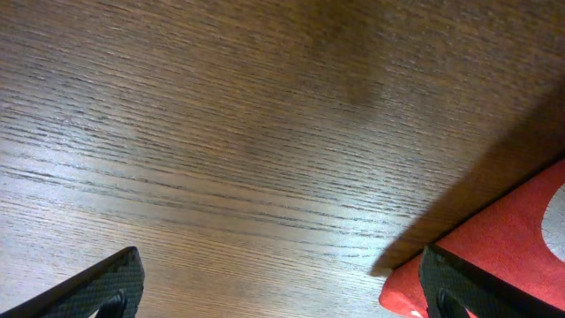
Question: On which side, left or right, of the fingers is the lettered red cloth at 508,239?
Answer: Right

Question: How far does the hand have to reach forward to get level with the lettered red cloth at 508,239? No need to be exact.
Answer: 2 cm

